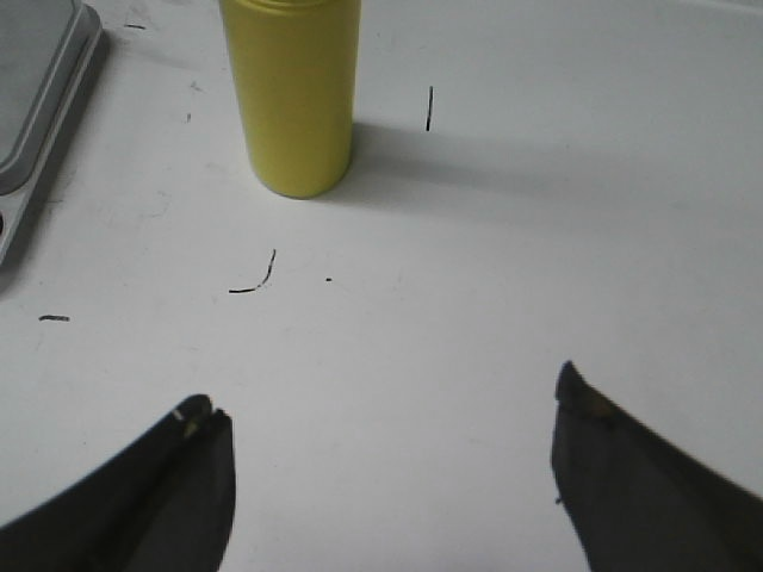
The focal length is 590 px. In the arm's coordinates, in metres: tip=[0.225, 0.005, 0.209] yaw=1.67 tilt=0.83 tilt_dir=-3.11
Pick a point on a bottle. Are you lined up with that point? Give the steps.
Bottle: at (292, 48)
Where the gripper would land, going straight down: (365, 516)
Offset right in the image ≈ -0.034 m
Offset up in the image ≈ 0.177 m
Image right, in the arm's axes = (cos(yaw), sin(yaw)) = (cos(1.67), sin(1.67)) = (-0.099, 0.995)
Image up, in the arm's axes = (-sin(yaw), cos(yaw)) = (-0.995, -0.099)
Move = offset right × image right + offset up × image up = -0.034 × (-0.099, 0.995) + 0.177 × (-0.995, -0.099) = (-0.173, -0.051) m
Target = tip + move = (0.225, 0.005) + (-0.173, -0.051) = (0.052, -0.046) m
Distance to move = √((-0.173)² + (-0.051)²) = 0.180 m
Lined up (within 0.02 m)? 0.180 ≥ 0.02, so no
